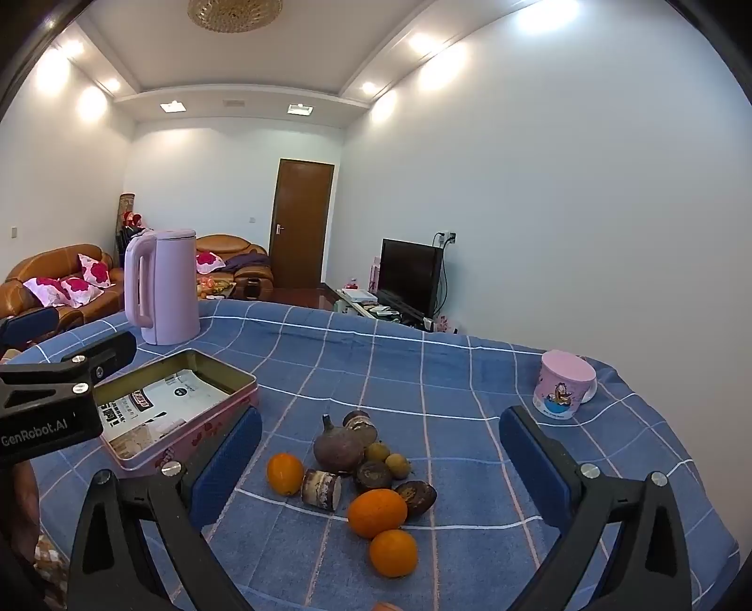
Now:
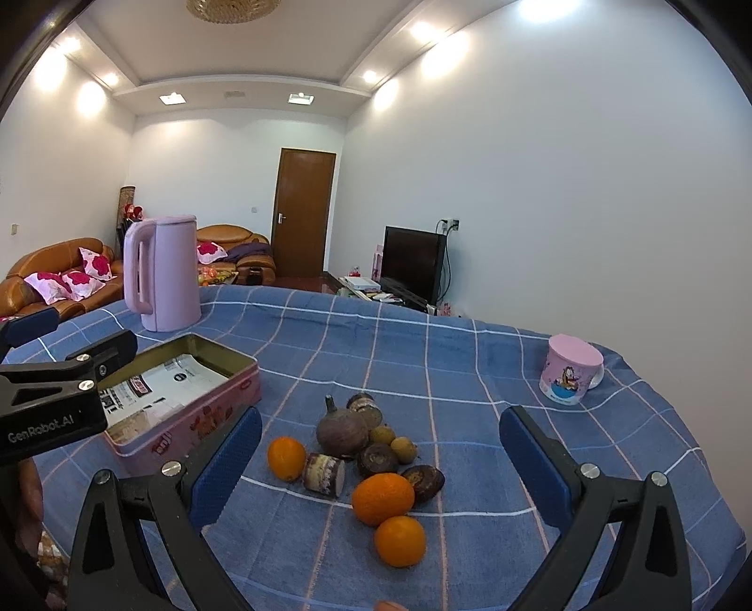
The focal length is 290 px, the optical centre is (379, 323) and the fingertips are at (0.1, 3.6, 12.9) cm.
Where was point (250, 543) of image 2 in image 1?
[250, 553]
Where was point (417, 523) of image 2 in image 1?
[409, 536]
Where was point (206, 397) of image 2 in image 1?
[207, 414]
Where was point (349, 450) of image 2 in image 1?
[346, 466]
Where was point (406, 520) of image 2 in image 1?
[399, 533]
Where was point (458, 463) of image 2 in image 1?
[451, 478]
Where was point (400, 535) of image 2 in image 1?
[394, 547]
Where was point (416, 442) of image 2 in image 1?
[410, 459]
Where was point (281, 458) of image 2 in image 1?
[280, 473]
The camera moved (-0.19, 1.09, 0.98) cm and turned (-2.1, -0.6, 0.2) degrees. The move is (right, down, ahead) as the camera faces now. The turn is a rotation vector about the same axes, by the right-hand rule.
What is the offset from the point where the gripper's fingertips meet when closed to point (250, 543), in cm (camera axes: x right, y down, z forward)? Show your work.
Match in image 1: (250, 553)
Lens distortion: too large to triangulate
Depth by eye ≈ 14.6 cm
Right of the camera ≈ -9.2 cm
Down from the camera ≈ 15.6 cm
Offset = (right, down, depth) - fingertips = (-9.2, 15.6, 14.6) - (0.1, 3.6, 12.9) = (-9.3, 12.0, 1.7) cm
If I closed now, would that point be between the fingertips? no
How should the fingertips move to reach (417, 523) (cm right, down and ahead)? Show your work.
Match in image 1: (409, 536)
Lens distortion: too large to triangulate
Depth by eye ≈ 16.3 cm
Right of the camera ≈ 2.6 cm
Down from the camera ≈ 13.8 cm
Offset = (right, down, depth) - fingertips = (2.6, 13.8, 16.3) - (0.1, 3.6, 12.9) = (2.5, 10.2, 3.4) cm
If I closed now, would that point be between the fingertips? no
